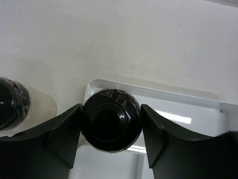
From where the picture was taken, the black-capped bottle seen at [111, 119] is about 11.2 cm away.
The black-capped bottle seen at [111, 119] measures 5.0 cm across.
